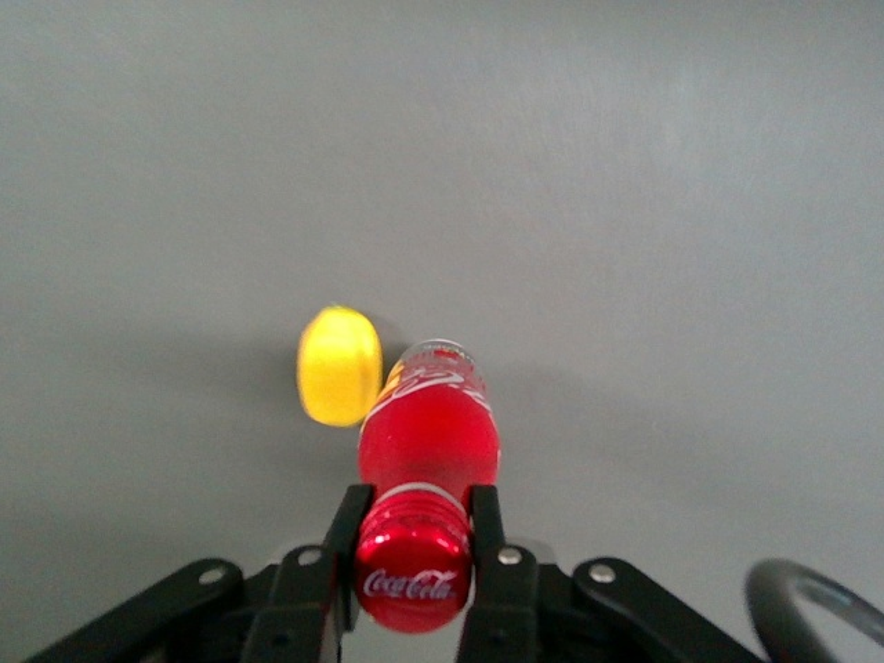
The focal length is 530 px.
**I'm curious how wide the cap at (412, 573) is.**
roughly 24 mm

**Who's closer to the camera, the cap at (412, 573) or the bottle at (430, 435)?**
the cap

